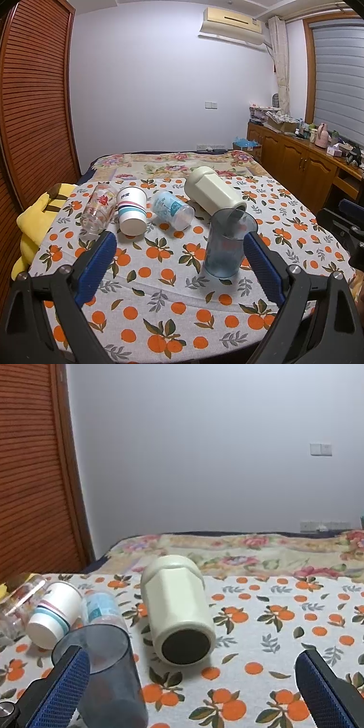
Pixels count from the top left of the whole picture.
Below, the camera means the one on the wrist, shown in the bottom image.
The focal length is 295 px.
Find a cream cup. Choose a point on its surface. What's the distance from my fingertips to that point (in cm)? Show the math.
Where the fingertips would meet: pixel (195, 651), depth ≈ 12.9 cm
Cream cup: pixel (176, 616), depth ≈ 30.1 cm
Forward = object depth - fingertip depth = 30.1 - 12.9 = 17.2 cm
Right of the fingertips ≈ -1.8 cm
Down from the fingertips ≈ 1.1 cm
Total distance = √(forward² + right² + down²) = √(17.2² + (-1.8)² + 1.1²) = 17.3 cm
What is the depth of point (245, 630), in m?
0.378
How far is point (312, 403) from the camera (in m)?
1.775
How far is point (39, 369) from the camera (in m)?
0.982
